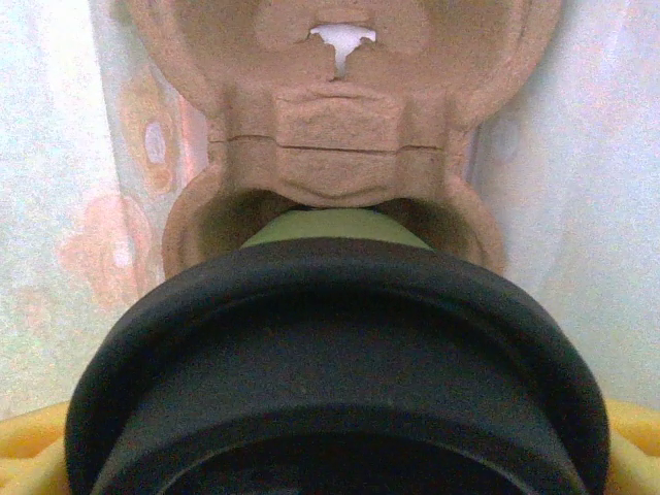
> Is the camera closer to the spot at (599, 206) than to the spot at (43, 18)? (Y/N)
N
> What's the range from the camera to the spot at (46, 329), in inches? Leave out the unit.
7.4
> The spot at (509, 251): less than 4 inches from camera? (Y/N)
N
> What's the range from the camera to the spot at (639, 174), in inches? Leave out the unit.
5.9
